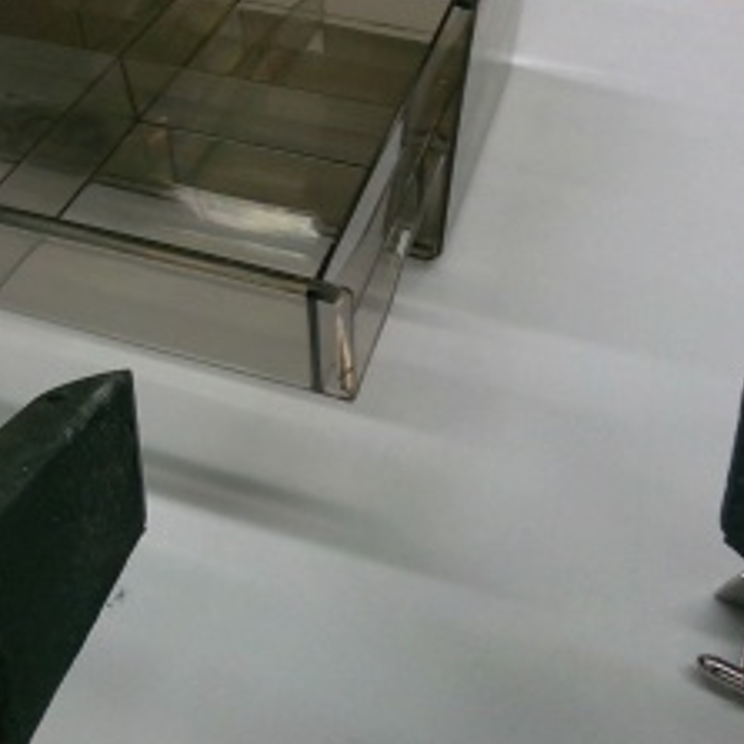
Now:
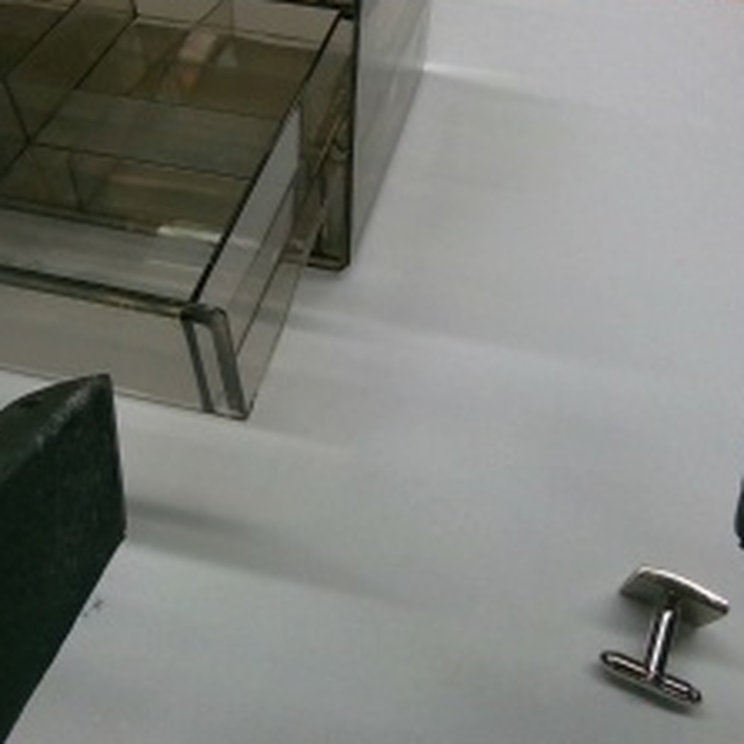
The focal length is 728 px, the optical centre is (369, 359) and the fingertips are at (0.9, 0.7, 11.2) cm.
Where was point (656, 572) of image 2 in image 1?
out of view
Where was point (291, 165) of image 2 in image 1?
[396, 153]
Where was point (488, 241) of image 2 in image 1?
[578, 238]
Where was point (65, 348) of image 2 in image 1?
[177, 321]
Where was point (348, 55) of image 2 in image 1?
[459, 45]
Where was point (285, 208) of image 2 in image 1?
[385, 196]
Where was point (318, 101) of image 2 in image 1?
[422, 91]
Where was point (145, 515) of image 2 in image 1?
[245, 491]
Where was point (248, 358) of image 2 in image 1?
[357, 342]
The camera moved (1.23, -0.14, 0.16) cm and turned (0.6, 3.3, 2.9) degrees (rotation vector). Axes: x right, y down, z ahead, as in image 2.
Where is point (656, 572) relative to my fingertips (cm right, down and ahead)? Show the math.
Match in image 1: out of view, so can't triangulate
Depth by eye ≈ 13.1 cm
Right of the camera = (x − centre x) × depth / focal length = (656 − 369) × 13.1 / 728 = 5.2 cm
Down from the camera = (y − centre y) × depth / focal length = (572 − 359) × 13.1 / 728 = 3.8 cm
Offset = (right, down, depth) − fingertips = (5.2, 3.8, 13.1) − (0.9, 0.7, 11.2) = (4.3, 3.1, 1.9) cm
Between the fingers? no
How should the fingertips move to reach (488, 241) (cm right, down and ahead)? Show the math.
Match in image 1: (578, 238)
Lens distortion: small
Corrected for the turn = (578, 238) rotated by (-0.6, -3.3, -2.9) degrees = (527, 238)
Disparity in x = 527 − 488 = 39 px
Pixels from centre = 527 − 369 = 158 px
Depth = (focal length × move right − pixels from centre × move ahead) / disparity = (728 × 1.23 − 158 × 0.16) / 39 = (895.44 − 25.28) / 39 = 870.16 / 39 = 22.3 cm
Right of the camera = (x − centre x) × depth / focal length = (488 − 369) × 22.3 / 728 = 3.6 cm
Down from the camera = (y − centre y) × depth / focal length = (241 − 359) × 22.3 / 728 = -3.6 cm
Offset = (right, down, depth) − fingertips = (3.6, -3.6, 22.3) − (0.9, 0.7, 11.2) = (2.7, -4.3, 11.1) cm
Between the fingers? no
